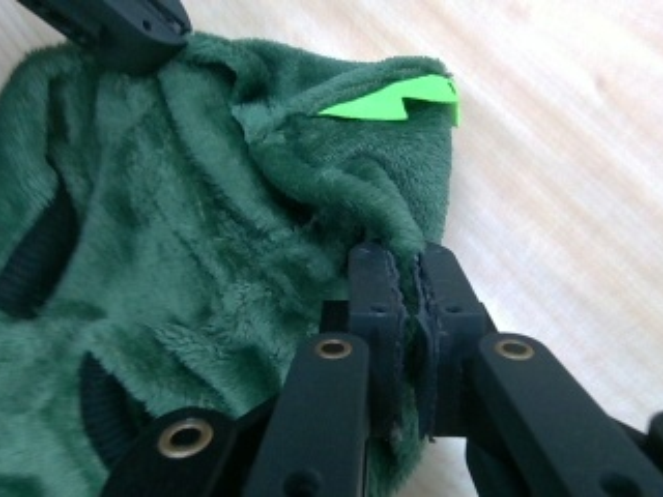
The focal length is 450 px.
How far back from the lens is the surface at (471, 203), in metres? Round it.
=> 0.15
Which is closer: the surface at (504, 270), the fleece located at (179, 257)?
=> fleece located at (179, 257)
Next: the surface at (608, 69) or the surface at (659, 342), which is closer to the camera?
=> surface at (659, 342)
